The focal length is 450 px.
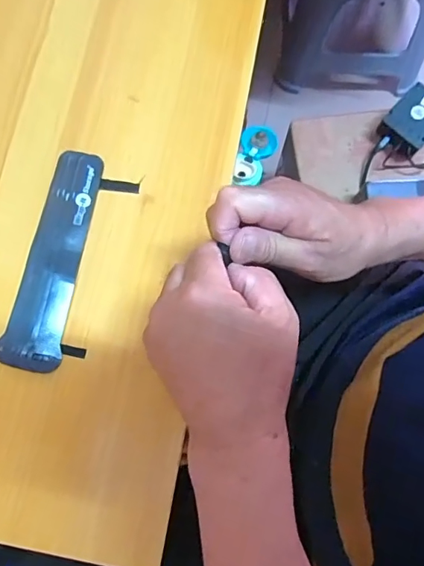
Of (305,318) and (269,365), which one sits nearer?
(269,365)

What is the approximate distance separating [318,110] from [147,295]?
79.8 cm

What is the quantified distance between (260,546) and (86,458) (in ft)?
0.571

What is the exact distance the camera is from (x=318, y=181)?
2.384 feet

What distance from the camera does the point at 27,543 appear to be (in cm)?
33.9

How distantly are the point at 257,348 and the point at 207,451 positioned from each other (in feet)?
0.205

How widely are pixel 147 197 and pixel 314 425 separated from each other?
10.24 inches

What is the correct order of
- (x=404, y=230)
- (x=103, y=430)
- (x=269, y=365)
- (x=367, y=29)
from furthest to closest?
1. (x=367, y=29)
2. (x=103, y=430)
3. (x=404, y=230)
4. (x=269, y=365)

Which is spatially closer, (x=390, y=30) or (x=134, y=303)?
(x=134, y=303)

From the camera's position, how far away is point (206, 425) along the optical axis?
245 mm

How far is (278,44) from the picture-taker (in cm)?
94.2

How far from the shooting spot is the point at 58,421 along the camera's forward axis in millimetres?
362

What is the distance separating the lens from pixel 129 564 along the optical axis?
338mm

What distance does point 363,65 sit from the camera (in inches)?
37.83

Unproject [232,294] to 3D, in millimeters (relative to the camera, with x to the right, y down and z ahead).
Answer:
(11, 8, 252)

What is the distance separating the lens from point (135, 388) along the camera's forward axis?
0.383 metres

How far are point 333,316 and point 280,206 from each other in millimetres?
184

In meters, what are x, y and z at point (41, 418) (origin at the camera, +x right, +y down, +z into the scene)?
(-0.140, 0.112, 0.363)

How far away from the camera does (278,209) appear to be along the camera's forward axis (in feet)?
0.960

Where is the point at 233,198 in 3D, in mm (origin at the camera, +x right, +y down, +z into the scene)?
(13, -51, 283)

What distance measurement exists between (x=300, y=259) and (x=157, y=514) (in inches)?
8.92

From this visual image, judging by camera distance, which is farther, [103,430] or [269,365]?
[103,430]

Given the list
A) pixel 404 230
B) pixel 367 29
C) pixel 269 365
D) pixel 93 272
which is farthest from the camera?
pixel 367 29
